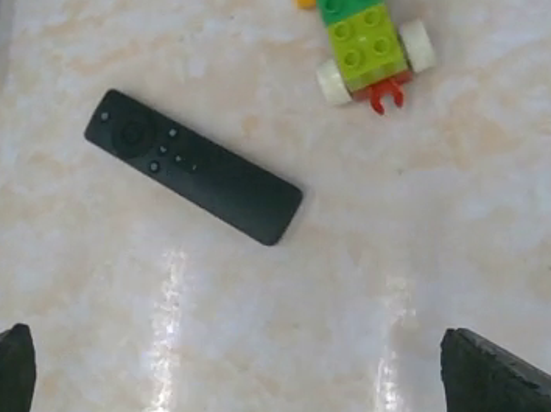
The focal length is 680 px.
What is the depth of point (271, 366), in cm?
39.0
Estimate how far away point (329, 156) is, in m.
0.390
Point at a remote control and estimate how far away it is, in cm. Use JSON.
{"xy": [246, 198], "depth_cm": 39.3}
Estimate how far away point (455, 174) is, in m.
0.364
